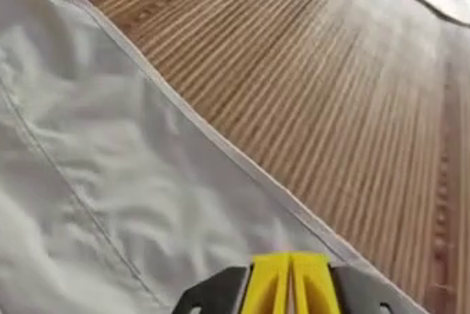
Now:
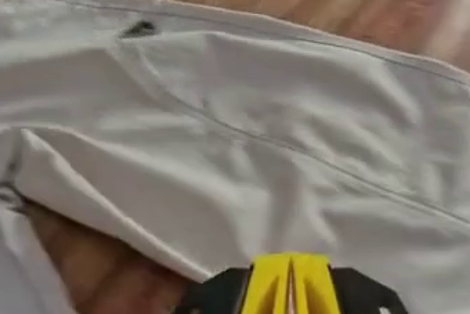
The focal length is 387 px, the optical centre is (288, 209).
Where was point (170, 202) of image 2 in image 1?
out of view
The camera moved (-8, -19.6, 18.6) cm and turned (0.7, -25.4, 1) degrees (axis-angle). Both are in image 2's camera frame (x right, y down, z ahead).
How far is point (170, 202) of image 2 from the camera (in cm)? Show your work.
Match in image 1: out of view, so can't triangulate
Estimated depth ≈ 25.0 cm
